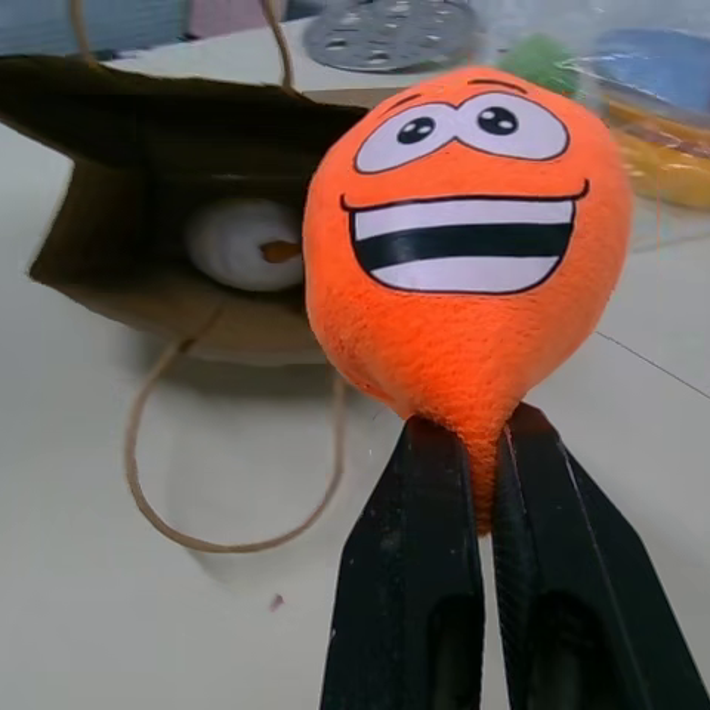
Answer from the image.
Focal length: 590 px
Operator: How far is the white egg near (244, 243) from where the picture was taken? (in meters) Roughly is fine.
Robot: 0.30
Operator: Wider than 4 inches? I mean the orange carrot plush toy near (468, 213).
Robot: no
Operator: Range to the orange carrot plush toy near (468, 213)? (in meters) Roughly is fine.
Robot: 0.10
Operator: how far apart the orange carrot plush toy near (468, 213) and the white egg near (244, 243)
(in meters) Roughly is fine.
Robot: 0.22
